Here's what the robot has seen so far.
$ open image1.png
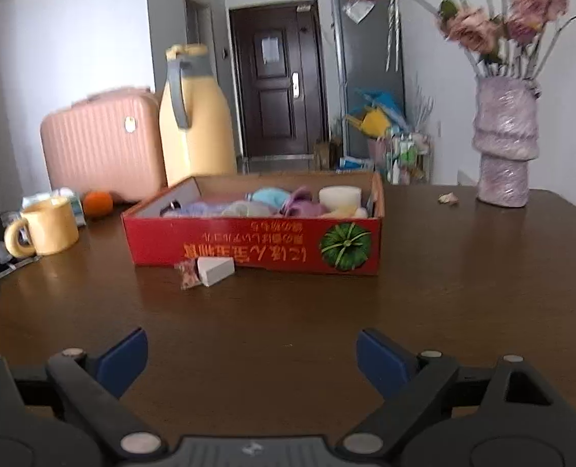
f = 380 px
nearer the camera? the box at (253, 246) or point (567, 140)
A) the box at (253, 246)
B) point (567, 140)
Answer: A
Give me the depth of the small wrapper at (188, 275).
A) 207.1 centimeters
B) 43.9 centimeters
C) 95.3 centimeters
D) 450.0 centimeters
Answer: B
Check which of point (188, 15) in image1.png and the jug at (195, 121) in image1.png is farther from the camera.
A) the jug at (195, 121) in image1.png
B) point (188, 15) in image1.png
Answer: B
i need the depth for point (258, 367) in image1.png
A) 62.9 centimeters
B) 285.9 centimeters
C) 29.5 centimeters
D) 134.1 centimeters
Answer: C
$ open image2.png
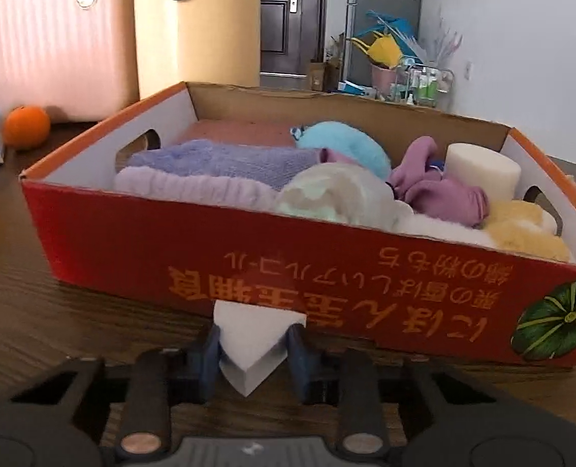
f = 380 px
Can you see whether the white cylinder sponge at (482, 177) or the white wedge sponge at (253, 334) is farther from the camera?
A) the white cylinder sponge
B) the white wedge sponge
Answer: A
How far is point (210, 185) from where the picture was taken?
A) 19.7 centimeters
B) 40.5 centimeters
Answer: A
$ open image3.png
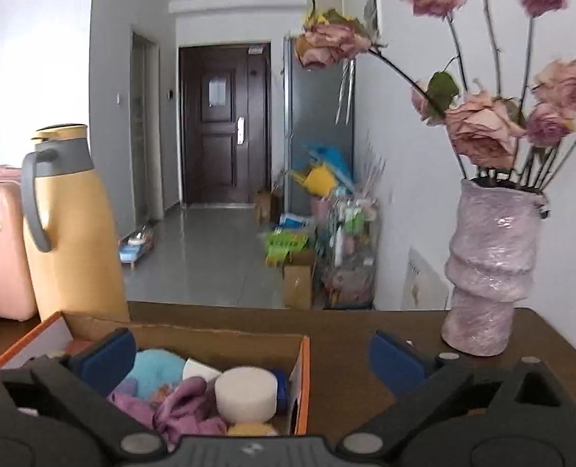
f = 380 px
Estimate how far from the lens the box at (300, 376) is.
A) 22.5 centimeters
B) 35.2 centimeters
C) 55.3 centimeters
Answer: B
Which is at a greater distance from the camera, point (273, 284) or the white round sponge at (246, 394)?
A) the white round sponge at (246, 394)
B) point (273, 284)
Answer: B
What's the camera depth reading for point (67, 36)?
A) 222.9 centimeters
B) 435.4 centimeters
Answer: A
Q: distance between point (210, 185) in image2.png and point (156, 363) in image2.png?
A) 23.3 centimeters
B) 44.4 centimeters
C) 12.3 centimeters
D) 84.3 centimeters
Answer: C
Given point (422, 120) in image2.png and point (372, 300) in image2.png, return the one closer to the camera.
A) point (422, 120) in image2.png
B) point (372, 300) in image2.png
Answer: B
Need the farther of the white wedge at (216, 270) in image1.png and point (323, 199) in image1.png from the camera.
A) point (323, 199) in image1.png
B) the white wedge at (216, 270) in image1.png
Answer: A
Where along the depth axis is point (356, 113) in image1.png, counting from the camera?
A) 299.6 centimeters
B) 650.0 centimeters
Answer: A
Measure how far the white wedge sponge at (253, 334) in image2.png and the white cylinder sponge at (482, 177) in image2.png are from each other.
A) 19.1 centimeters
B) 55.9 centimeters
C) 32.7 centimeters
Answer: A
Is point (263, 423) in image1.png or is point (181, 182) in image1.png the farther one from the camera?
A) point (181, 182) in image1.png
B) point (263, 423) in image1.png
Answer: A
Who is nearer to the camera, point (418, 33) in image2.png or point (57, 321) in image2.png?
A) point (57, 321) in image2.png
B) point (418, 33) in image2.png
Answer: A
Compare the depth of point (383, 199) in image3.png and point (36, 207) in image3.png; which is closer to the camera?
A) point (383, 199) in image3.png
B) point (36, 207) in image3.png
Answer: B
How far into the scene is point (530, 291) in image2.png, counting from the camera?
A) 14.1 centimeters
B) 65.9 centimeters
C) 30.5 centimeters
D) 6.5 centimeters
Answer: A
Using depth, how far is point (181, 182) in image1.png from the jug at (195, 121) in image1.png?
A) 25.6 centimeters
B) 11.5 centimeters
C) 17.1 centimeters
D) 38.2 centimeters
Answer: B
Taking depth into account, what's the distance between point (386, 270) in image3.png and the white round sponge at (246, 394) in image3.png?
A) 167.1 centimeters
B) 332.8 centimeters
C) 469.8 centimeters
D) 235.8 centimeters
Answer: A
